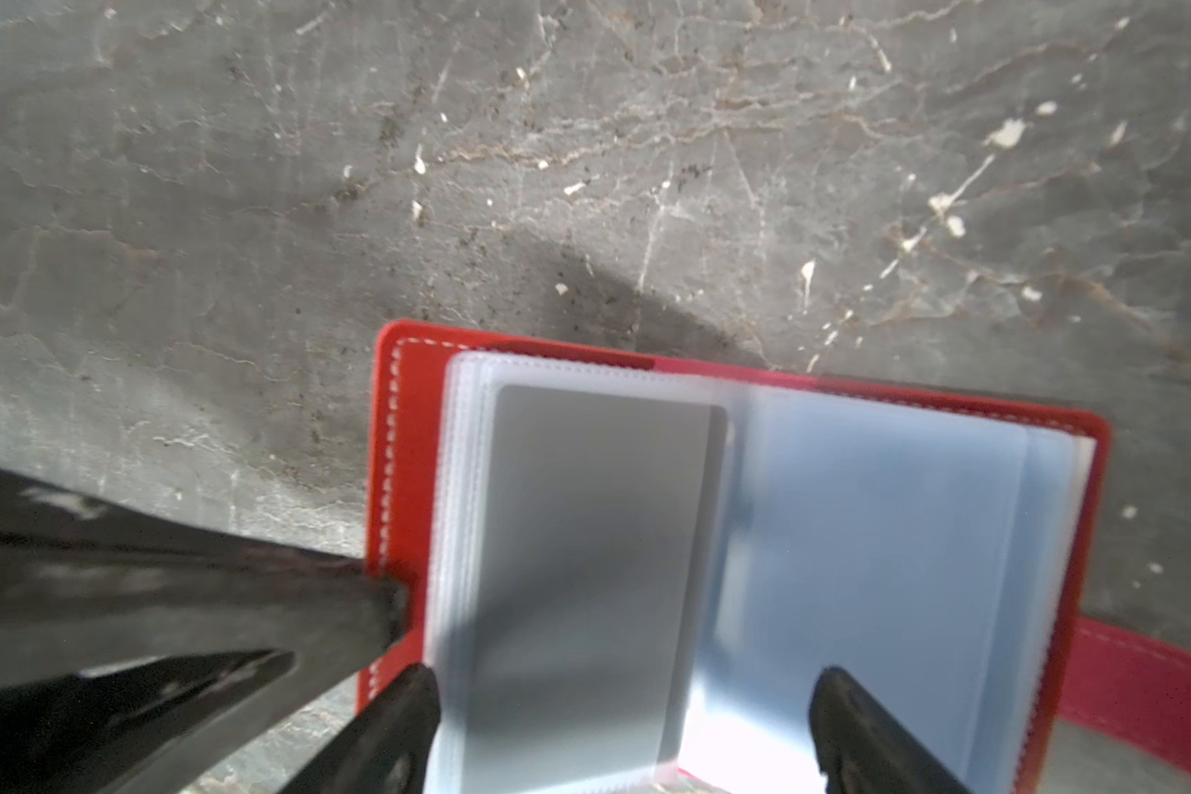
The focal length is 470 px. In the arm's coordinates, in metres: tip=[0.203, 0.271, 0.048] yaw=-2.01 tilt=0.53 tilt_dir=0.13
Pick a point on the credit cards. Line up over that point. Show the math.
Credit cards: at (596, 579)
Going straight down, the gripper lands at: (642, 647)
Error right in the picture ≈ -0.009 m
Error up in the picture ≈ 0.017 m
Picture right, in the arm's axes = (cos(yaw), sin(yaw)) = (cos(-2.01), sin(-2.01)) = (-0.425, -0.905)
Picture up, in the arm's axes = (-sin(yaw), cos(yaw)) = (0.905, -0.425)
Move = error right × picture right + error up × picture up = -0.009 × (-0.425, -0.905) + 0.017 × (0.905, -0.425) = (0.019, 0.001) m
New position = tip + move = (0.203, 0.271) + (0.019, 0.001) = (0.222, 0.272) m
Distance to move = √(0.019² + 0.001²) = 0.019 m
Lined up already (within 0.02 m)? 0.019 < 0.02, so yes
